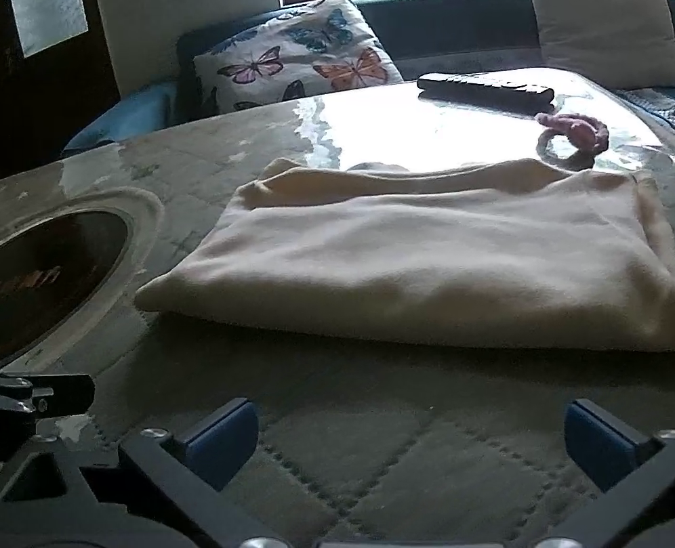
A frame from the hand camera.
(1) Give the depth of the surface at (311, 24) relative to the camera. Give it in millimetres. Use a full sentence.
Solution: The z-distance from the camera to the surface at (311, 24) is 1551mm.
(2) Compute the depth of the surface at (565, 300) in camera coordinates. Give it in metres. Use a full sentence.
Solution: From the viewpoint of this photo, the surface at (565, 300) is 0.191m away.
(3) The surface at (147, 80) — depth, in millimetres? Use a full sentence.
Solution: From the viewpoint of this photo, the surface at (147, 80) is 1919mm away.
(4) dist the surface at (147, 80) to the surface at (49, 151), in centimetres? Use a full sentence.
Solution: distance from the surface at (147, 80) to the surface at (49, 151) is roughly 75.7cm
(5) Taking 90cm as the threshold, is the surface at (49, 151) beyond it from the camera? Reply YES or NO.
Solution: YES
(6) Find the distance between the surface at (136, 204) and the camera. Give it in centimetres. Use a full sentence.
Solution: The distance between the lens and the surface at (136, 204) is 44.1cm.
